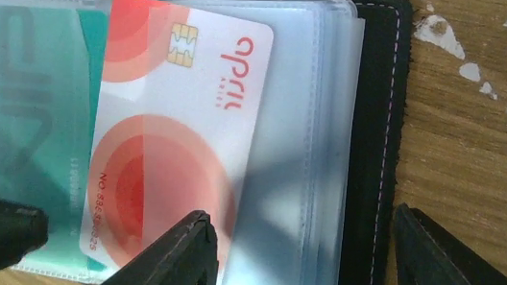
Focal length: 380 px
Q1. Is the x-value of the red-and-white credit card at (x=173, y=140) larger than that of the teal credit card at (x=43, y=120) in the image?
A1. yes

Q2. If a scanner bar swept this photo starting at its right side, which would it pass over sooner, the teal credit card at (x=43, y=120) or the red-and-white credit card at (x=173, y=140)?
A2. the red-and-white credit card

